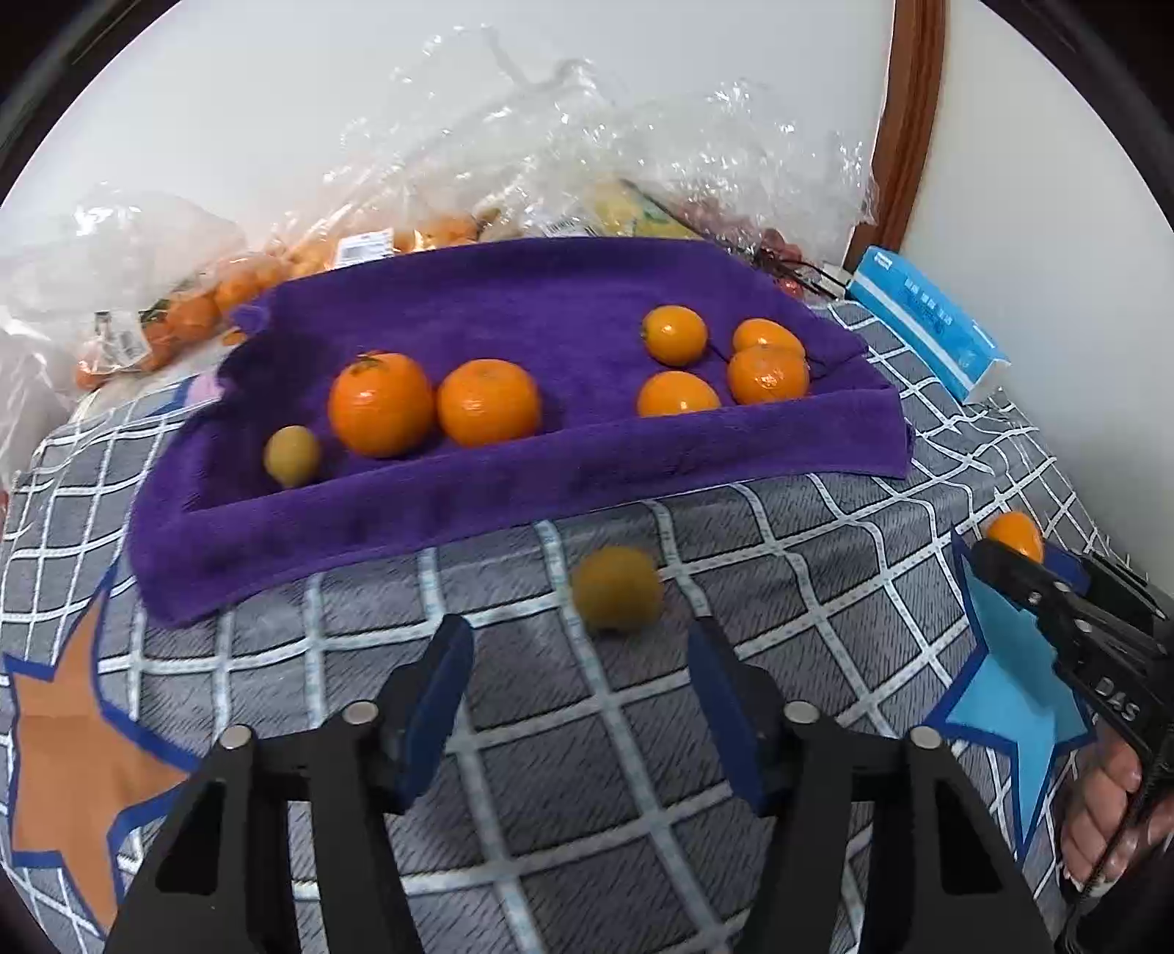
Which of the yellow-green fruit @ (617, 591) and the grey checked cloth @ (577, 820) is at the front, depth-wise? the grey checked cloth
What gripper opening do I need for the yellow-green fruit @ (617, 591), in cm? about 2.7 cm
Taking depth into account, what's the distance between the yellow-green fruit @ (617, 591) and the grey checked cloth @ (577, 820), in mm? about 67 mm
